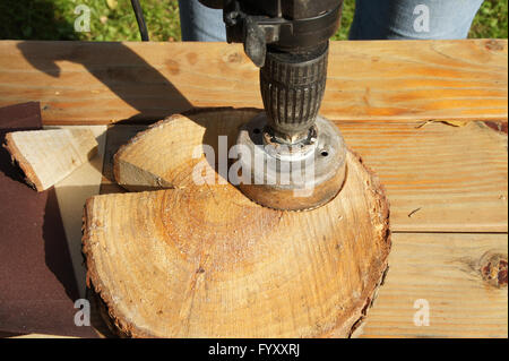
(1) Measure the straight-line distance from the spot at pixel column 83, row 138 to the power drill chuck near column 293, row 92. (in cm)
Solution: 19.8
(2) Can you tell me which is farther away, the spot at pixel column 190, row 66 or the spot at pixel column 328, row 292?
Solution: spot at pixel column 190, row 66
(3) Estimate depth: the power drill chuck near column 293, row 92. (in cm)
Solution: 48.4
(4) Judging by depth only, is the spot at pixel column 83, row 138 nearer to the viewer than the spot at pixel column 310, row 275? True or false?
Solution: False
